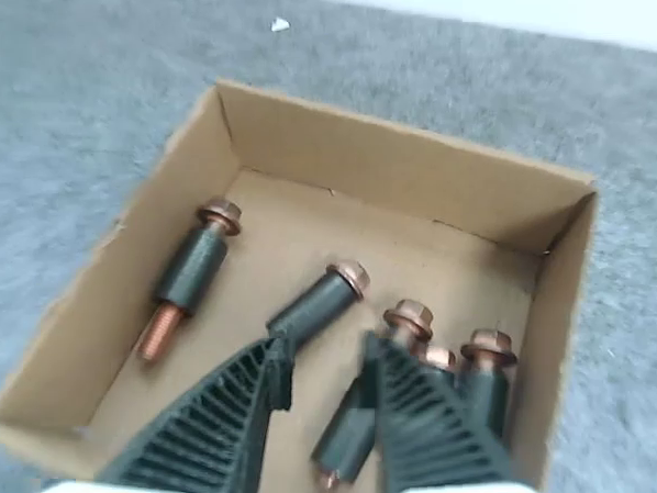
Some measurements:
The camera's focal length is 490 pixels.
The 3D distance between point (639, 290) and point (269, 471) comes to 17.0 cm.
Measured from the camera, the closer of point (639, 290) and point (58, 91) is point (639, 290).
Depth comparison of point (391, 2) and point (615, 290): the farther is point (391, 2).
